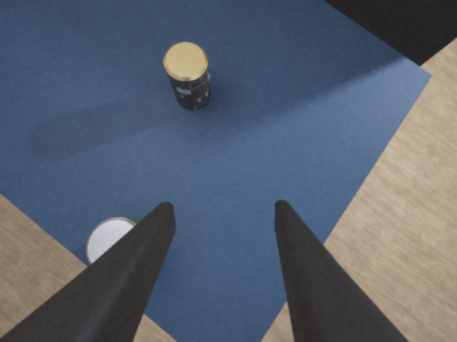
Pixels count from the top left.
How far ahead of the fingertips is the can near (189, 74), measured along the gripper's pointing direction?
Answer:
roughly 31.4 centimetres
Where is the can near (189, 74) left-right relative to the gripper fingers, and how far?
Answer:
7.3 centimetres left
How far ahead of your fingertips is point (82, 223), counting only the way the gripper faces?
Answer:
roughly 28.8 centimetres
Relative move from jaws to point (186, 44)?
Answer:
8.0 centimetres left; 8.8 centimetres up; 34.1 centimetres forward
